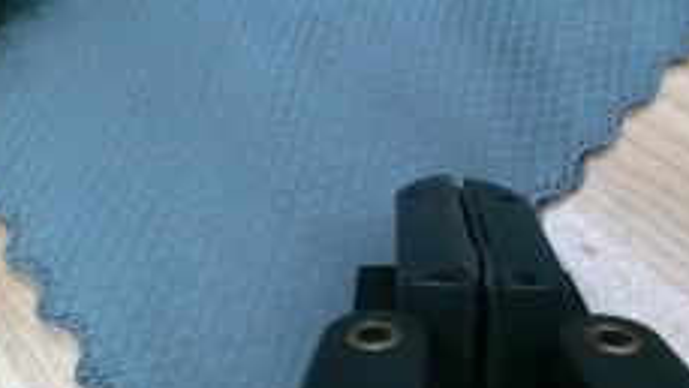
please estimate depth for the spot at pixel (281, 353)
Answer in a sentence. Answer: The camera's distance to the spot at pixel (281, 353) comes out to 97 millimetres.
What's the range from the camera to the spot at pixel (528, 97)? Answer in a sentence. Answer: In camera coordinates, the spot at pixel (528, 97) has a depth of 126 millimetres.
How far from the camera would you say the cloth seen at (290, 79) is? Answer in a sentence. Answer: Looking through the camera, the cloth seen at (290, 79) is about 135 millimetres away.
